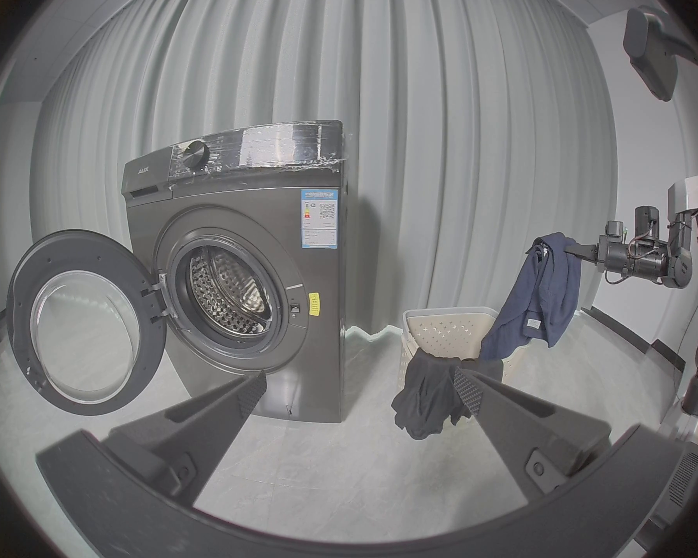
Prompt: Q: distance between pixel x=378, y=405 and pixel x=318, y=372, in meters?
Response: roughly 0.348 m

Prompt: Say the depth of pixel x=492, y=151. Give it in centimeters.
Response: Approximately 76.4 cm.

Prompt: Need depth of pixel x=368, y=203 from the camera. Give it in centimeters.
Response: It's 87.6 cm away.

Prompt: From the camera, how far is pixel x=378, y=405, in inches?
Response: 26.9 in or so.

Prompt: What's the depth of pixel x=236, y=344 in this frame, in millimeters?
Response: Maybe 523 mm.

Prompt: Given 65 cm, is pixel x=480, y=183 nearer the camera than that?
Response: Nope

